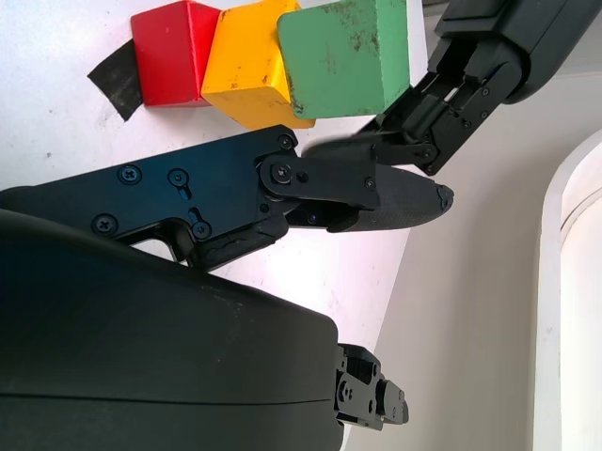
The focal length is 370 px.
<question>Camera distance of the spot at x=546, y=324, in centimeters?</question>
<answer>around 61.8 centimeters</answer>
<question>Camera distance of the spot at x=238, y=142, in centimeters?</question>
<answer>around 8.8 centimeters</answer>
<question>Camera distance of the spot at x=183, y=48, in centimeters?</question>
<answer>around 19.0 centimeters</answer>
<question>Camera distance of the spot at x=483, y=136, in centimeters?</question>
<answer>around 119.4 centimeters</answer>
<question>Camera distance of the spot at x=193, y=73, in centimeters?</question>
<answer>around 19.1 centimeters</answer>
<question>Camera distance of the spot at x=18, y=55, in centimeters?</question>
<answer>around 16.4 centimeters</answer>
